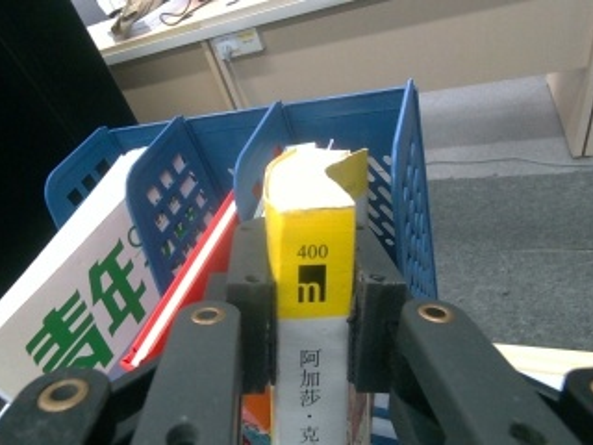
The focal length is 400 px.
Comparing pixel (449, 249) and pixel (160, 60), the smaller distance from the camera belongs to pixel (449, 249).
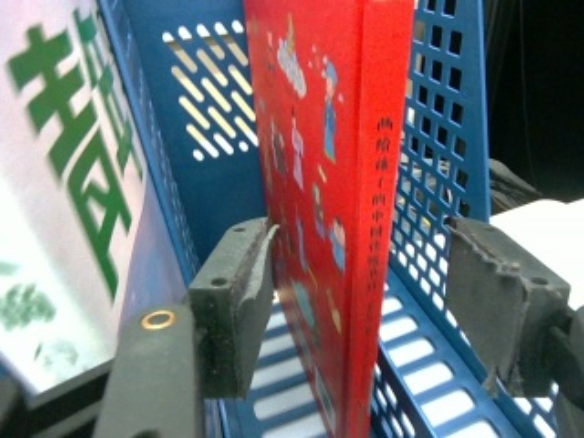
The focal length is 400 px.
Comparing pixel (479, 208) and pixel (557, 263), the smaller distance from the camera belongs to pixel (479, 208).
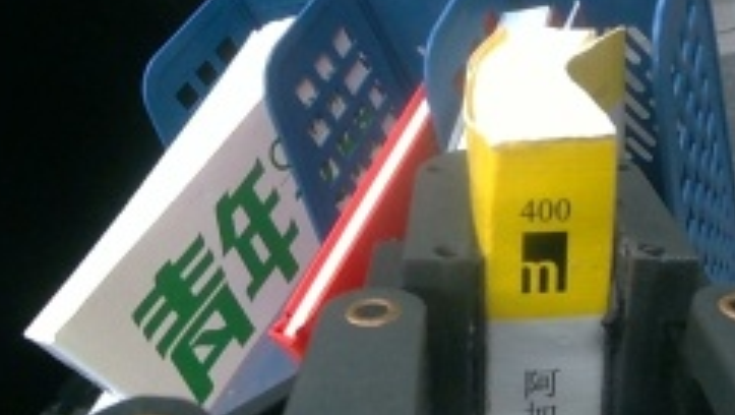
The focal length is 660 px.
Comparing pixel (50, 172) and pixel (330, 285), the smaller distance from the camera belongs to pixel (330, 285).
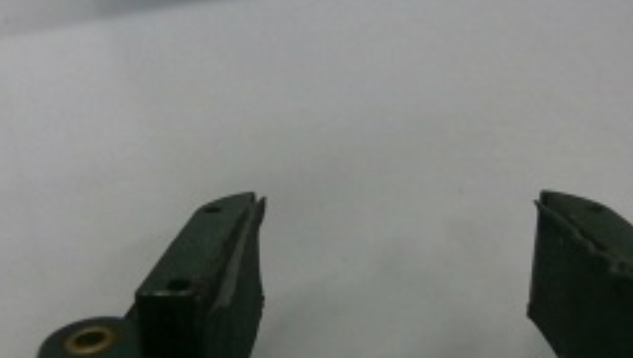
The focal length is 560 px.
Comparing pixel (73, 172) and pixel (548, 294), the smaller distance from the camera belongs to pixel (548, 294).
